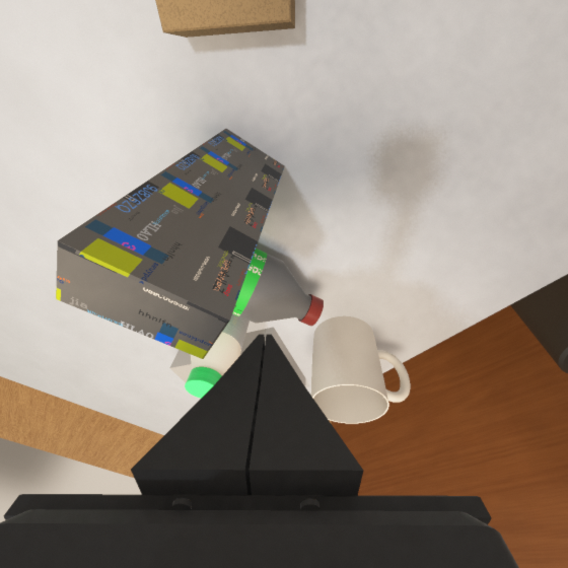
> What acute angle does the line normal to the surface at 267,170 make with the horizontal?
About 0°
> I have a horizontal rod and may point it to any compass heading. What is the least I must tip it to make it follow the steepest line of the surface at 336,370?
About 90°
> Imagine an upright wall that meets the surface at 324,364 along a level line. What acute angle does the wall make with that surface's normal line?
About 89°
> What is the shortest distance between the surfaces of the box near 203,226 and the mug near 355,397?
About 164 mm
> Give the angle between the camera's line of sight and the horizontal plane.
About 51°
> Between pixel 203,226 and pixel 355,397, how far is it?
About 283 mm
